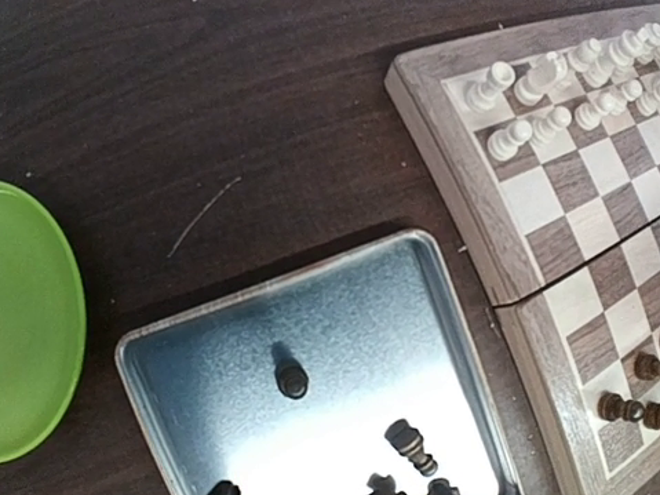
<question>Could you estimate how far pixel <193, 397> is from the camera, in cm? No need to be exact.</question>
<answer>Approximately 21 cm.</answer>
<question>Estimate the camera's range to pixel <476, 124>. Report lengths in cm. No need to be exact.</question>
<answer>Approximately 23 cm.</answer>
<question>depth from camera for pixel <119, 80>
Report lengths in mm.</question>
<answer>Approximately 238 mm.</answer>
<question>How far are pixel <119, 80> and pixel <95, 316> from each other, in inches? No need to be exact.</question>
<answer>Approximately 5 in.</answer>
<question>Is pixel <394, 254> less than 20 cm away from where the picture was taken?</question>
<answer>No.</answer>
